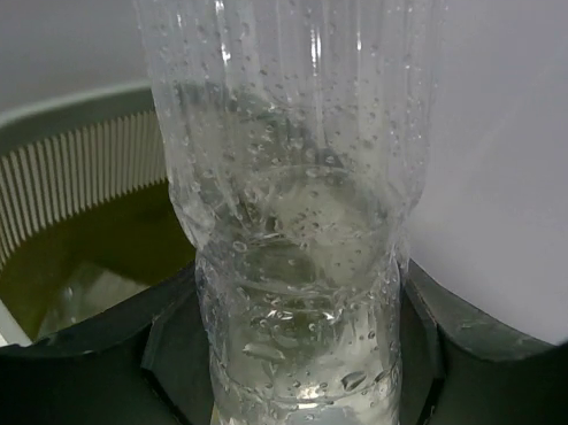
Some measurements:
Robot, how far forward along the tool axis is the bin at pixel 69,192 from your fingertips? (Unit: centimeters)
14.5
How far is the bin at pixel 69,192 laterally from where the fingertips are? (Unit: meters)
0.193 to the left
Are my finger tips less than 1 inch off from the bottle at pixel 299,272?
No
